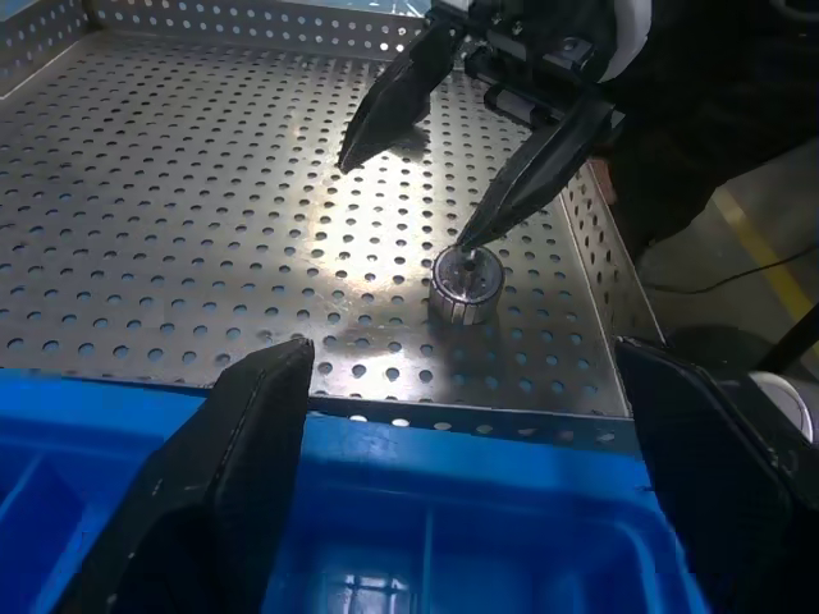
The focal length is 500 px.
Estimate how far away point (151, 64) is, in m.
0.43
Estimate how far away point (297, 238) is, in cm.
29.0
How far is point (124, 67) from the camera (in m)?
0.43
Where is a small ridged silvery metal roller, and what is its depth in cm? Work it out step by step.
Location: (467, 275)
Endpoints: (432, 281), (500, 288)
Span in pixels = √((500 − 432)² + (288 − 281)²) = 68 px
Actual span ≈ 3.6 cm
Distance from the camera = focal length × actual span ÷ span in pixels = 500 × 3.6 ÷ 68 = 26.5 cm
